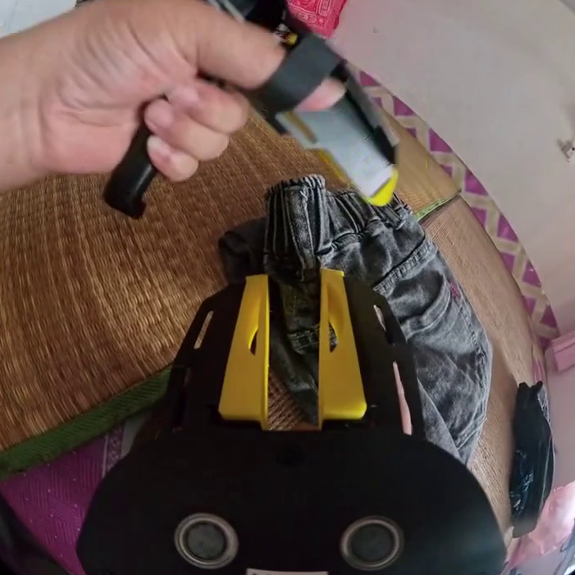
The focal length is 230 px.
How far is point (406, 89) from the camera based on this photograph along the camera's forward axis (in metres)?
1.47

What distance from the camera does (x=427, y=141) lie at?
159.1 centimetres

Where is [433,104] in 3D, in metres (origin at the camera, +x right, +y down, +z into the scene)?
(1.247, -1.568, 1.390)

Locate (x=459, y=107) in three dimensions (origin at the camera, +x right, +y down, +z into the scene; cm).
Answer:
(142.4, -149.2, 125.3)

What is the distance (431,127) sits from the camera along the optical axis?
151.0 cm

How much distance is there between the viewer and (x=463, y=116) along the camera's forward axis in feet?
4.20

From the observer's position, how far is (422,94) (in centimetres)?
140.0

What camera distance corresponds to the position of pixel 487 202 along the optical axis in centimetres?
145.7

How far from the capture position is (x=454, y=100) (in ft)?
4.10

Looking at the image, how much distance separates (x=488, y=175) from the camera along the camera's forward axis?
1.36 metres

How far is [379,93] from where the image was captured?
1635mm
